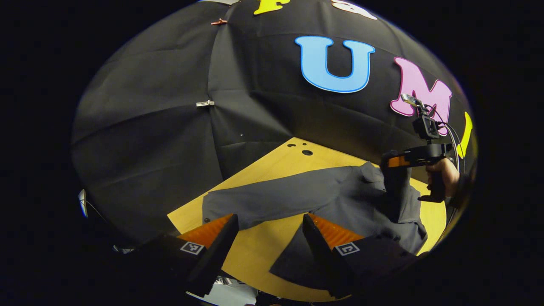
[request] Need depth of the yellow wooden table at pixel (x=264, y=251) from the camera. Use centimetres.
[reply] 23.0 centimetres from the camera.
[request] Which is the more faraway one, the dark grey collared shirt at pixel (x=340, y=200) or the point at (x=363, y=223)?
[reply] Probably the dark grey collared shirt at pixel (x=340, y=200).
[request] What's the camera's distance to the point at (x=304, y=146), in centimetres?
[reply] The depth is 69.4 centimetres.
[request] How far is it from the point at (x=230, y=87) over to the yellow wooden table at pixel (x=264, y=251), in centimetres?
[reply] It comes to 81.6 centimetres.
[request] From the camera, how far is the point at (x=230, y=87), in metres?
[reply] I'd estimate 0.641 metres.
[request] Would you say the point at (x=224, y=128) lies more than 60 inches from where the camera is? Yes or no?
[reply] no
